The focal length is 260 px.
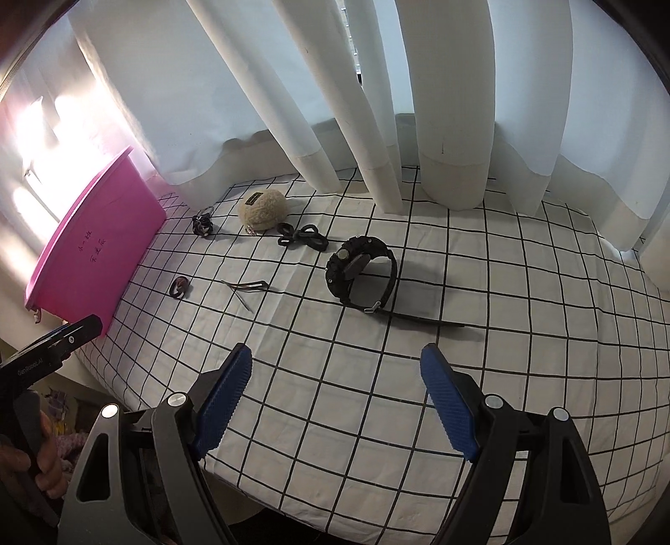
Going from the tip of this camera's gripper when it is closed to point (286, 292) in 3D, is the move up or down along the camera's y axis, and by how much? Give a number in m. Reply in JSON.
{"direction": "up", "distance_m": 0.029}

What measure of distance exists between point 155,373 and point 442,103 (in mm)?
457

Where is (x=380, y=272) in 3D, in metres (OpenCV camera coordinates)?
(0.046, -0.014, 0.268)

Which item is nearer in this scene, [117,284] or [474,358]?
[474,358]

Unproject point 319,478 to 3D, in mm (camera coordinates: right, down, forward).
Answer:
(-14, 166, 177)

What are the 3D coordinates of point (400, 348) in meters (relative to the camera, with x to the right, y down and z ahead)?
(0.058, 0.056, 0.223)

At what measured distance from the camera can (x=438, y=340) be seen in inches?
8.54

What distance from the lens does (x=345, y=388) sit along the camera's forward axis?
216mm

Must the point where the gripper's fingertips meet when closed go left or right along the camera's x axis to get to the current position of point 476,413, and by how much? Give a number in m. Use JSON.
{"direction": "right", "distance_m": 0.044}

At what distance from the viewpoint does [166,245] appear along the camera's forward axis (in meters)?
0.405

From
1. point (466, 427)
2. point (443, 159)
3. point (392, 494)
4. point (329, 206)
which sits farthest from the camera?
point (329, 206)

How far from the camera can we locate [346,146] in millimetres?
345

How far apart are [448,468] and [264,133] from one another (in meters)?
0.486

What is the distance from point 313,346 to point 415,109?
0.265 metres

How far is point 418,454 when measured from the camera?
0.560ft

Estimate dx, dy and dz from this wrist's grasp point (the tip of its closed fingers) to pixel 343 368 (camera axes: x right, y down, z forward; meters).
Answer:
(0.005, 0.039, 0.096)

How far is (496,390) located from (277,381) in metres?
0.204

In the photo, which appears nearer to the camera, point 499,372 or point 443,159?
point 499,372

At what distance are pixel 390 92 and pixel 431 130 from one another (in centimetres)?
6.1

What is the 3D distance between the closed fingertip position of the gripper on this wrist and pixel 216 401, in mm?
69

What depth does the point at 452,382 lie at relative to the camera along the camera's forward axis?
0.082 metres

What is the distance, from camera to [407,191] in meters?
0.319

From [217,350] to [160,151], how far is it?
0.348 m

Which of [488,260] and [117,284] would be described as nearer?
[488,260]

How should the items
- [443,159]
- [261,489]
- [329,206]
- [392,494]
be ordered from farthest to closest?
[329,206] → [443,159] → [261,489] → [392,494]

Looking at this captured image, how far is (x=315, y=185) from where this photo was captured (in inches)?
13.56

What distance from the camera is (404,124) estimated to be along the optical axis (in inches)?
11.42
